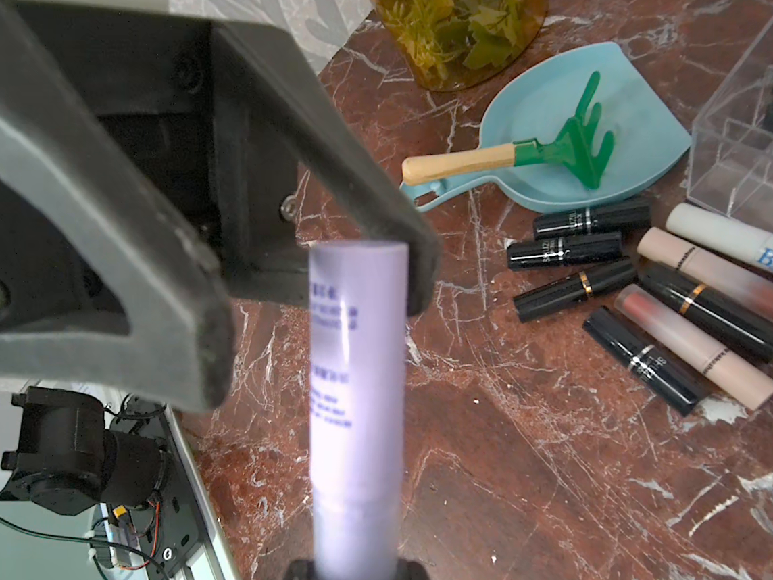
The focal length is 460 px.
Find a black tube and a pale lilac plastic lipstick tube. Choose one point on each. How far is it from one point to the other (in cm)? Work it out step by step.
Black tube: at (634, 351), depth ≈ 28.2 cm
Pale lilac plastic lipstick tube: at (355, 272), depth ≈ 7.3 cm
Difference in the image plane ≈ 17.6 cm
Depth difference = 28.2 − 7.3 = 20.9 cm
Distance = √(difference in the image plane² + depth difference²) = √(17.6² + 20.9²) = 27.3 cm
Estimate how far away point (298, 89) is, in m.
0.102
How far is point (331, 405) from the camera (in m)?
0.078
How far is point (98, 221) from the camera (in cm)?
6.1
